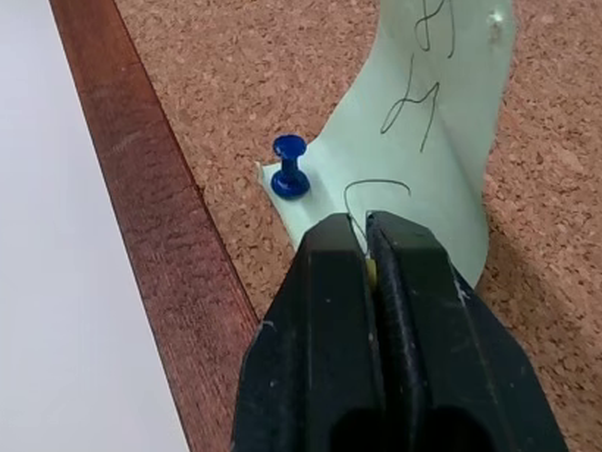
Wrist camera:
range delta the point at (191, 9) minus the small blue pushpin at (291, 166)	5 centimetres.
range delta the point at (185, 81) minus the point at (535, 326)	5 centimetres.
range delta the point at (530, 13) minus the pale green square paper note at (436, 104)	4 centimetres.
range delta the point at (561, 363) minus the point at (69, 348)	-2 centimetres.
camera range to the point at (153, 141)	13 centimetres.
